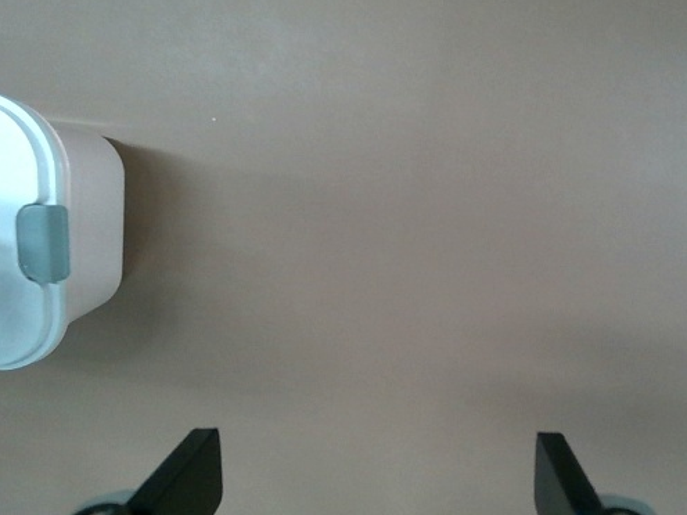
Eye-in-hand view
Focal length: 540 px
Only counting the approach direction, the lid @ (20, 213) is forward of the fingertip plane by 28.4 cm.
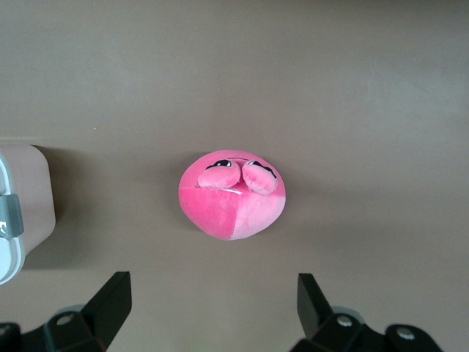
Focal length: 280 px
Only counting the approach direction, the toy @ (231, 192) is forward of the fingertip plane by 26.4 cm.
